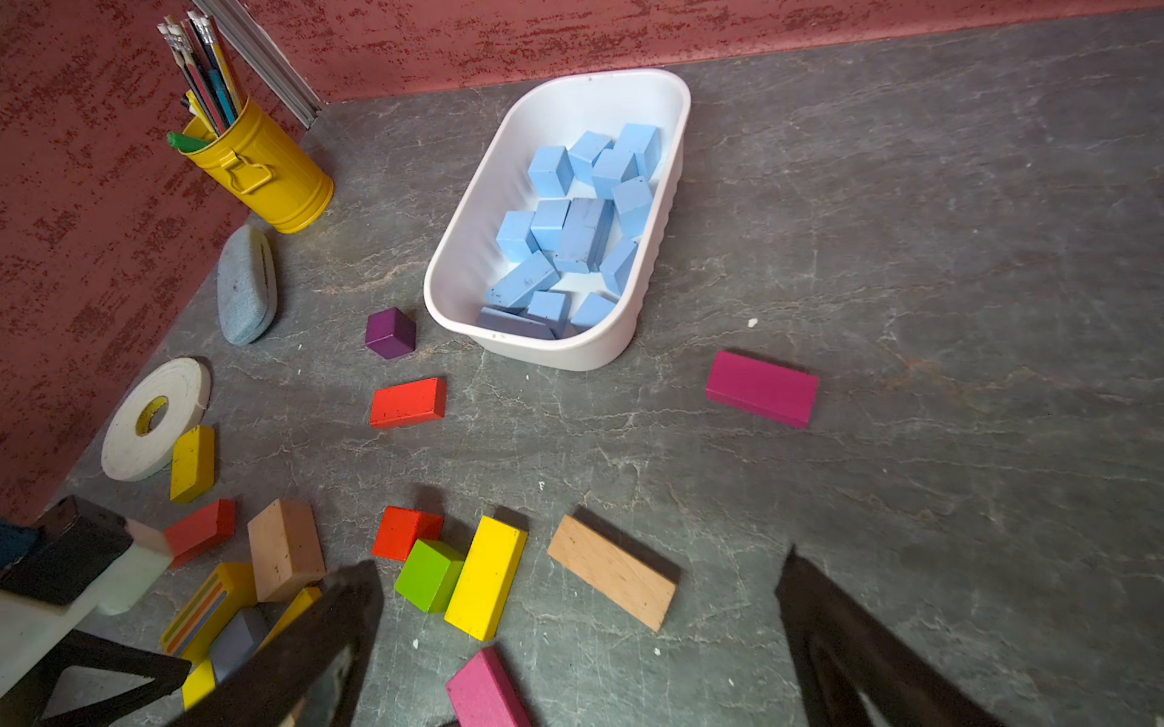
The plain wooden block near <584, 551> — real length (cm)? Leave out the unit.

7.3

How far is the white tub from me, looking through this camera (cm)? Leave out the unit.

36.7

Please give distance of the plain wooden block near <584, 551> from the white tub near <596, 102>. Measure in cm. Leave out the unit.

34.5

